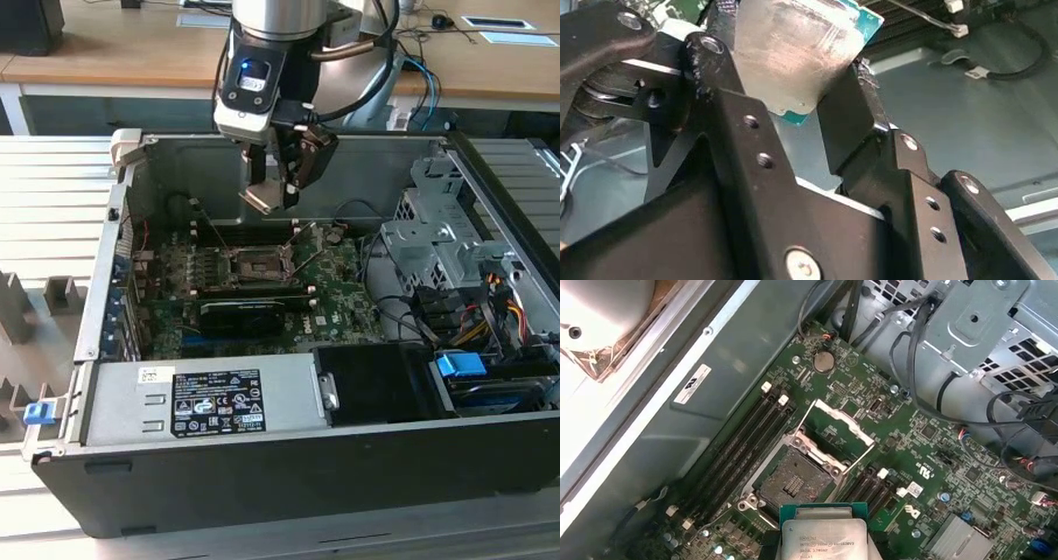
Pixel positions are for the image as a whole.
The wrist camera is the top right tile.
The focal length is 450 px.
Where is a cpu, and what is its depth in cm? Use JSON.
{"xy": [793, 40], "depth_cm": 14.4}
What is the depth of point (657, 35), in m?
0.116
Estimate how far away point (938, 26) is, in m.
0.307
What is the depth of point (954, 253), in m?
0.083
